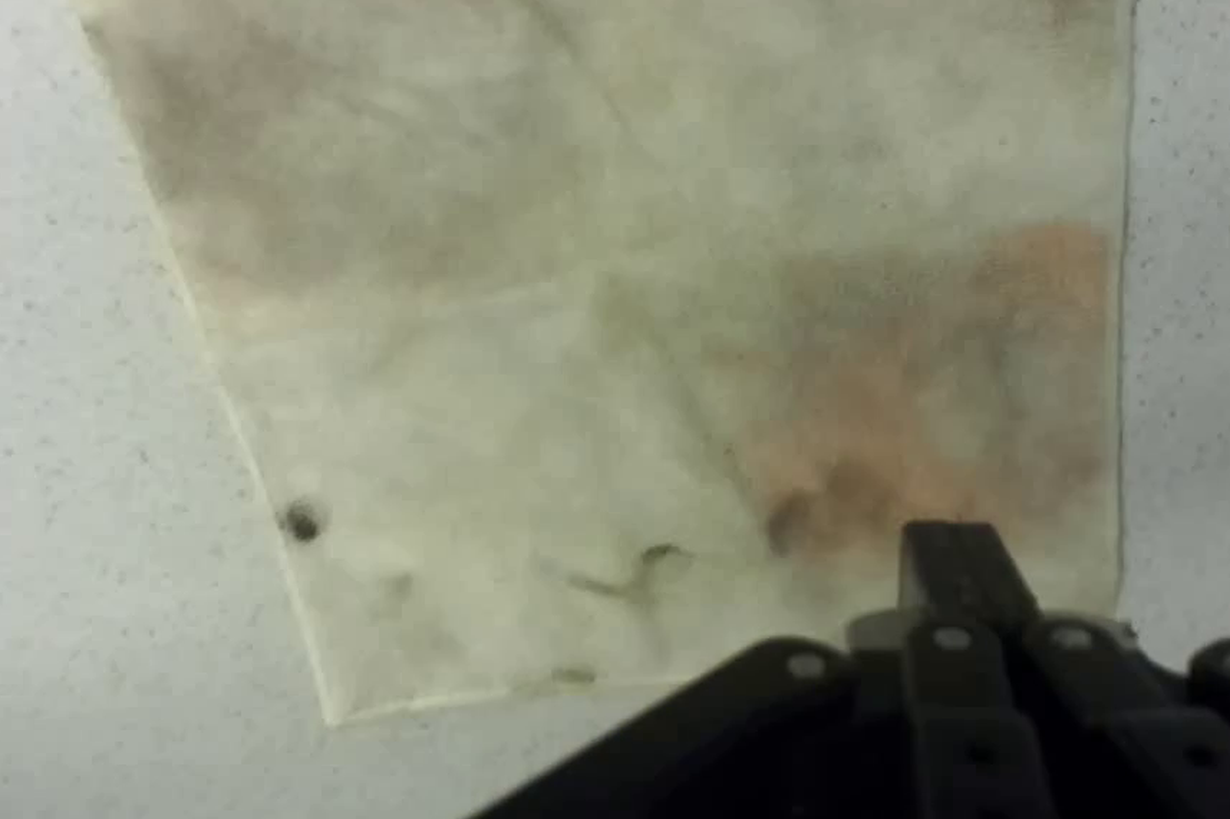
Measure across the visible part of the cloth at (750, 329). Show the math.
Actual span ≈ 29.0 cm
Endpoints: (203, 329), (1114, 329)
Span in the image = 1114 − 203 = 911 px
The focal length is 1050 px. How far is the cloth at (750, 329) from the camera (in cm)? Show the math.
Depth = focal length × actual span ÷ span in the image = 1050 × 29.0 ÷ 911 = 33.4 cm
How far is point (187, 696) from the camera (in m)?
0.41
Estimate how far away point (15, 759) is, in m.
0.42
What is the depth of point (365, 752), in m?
0.42
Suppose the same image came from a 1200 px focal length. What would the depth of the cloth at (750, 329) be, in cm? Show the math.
Depth = focal length × actual span ÷ span in the image = 1200 × 29.0 ÷ 911 = 38.2 cm
